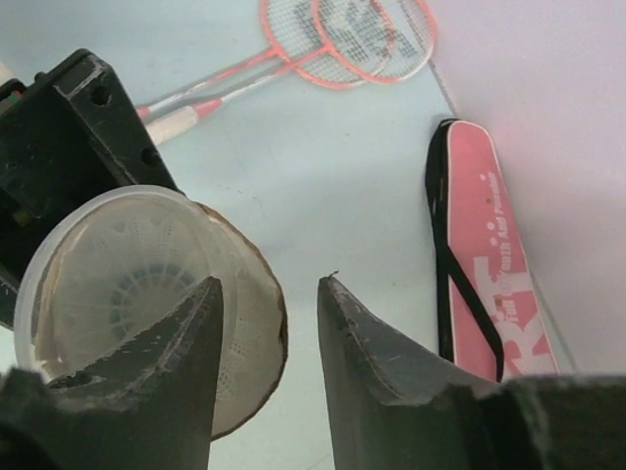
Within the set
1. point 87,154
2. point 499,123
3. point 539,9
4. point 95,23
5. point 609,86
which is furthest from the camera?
point 499,123

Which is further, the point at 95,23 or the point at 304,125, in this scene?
the point at 304,125

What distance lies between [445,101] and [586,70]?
206 mm

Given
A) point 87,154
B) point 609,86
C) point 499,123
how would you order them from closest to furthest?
point 87,154, point 609,86, point 499,123

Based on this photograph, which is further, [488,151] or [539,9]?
[488,151]

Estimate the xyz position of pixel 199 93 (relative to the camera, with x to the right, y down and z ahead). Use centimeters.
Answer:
(-14.2, -17.6, 60.1)

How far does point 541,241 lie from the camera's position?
0.783m

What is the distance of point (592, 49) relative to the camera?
0.659 metres

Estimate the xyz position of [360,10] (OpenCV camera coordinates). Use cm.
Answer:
(7.3, -35.4, 78.1)

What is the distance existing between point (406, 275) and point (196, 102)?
349mm

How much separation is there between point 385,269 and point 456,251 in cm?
11.5

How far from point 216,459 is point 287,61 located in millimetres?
506

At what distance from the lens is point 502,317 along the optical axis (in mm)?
709

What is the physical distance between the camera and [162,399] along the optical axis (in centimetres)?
6.1

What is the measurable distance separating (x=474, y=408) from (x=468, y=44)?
85.7 cm

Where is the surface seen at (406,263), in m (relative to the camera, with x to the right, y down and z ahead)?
(0.123, 0.038, 0.677)

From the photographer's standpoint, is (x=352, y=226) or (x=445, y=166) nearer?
(x=352, y=226)

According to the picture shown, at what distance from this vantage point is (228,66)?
63.9cm

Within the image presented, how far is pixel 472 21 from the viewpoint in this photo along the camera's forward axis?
78.2cm

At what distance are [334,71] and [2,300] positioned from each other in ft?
2.023

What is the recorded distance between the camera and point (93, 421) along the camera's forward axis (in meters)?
0.044

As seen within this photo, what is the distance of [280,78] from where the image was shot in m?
0.674

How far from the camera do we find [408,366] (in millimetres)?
82
